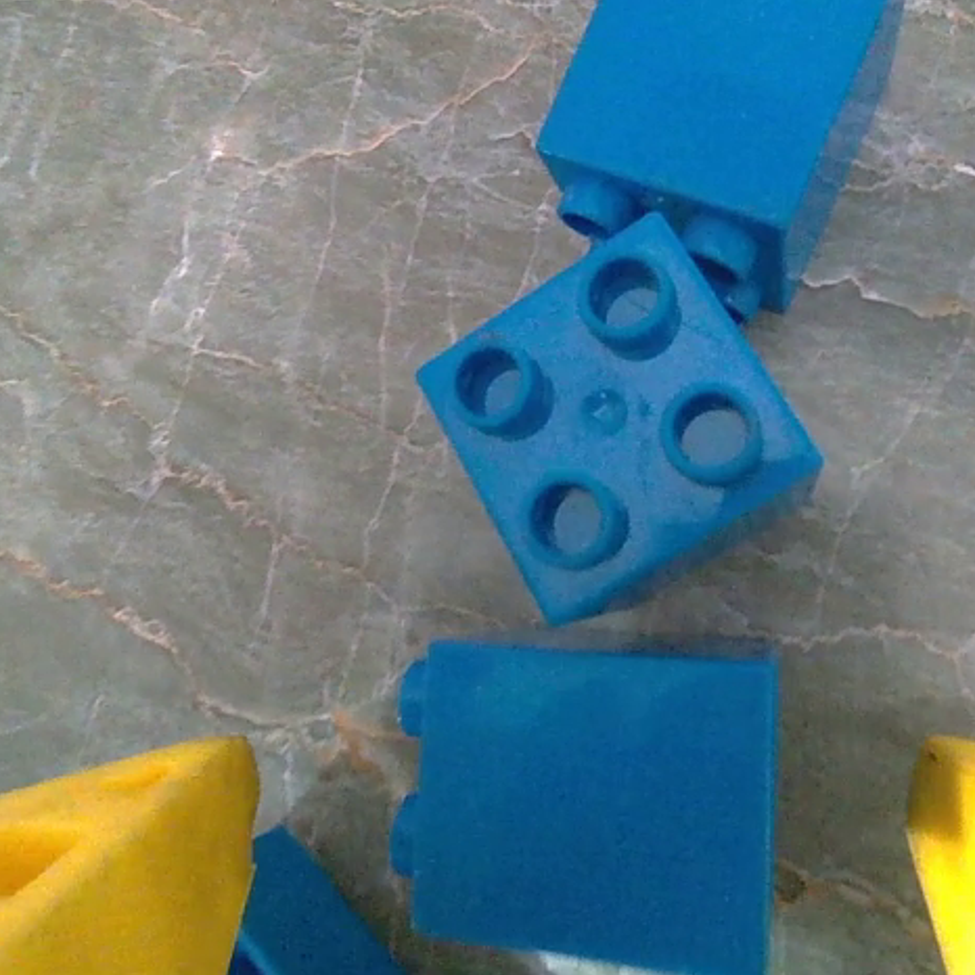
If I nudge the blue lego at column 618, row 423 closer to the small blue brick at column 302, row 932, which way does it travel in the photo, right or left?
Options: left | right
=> left
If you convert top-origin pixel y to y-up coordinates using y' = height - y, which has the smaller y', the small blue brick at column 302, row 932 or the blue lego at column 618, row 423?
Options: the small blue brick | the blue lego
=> the small blue brick
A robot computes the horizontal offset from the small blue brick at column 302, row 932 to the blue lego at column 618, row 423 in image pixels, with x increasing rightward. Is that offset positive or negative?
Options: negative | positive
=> positive
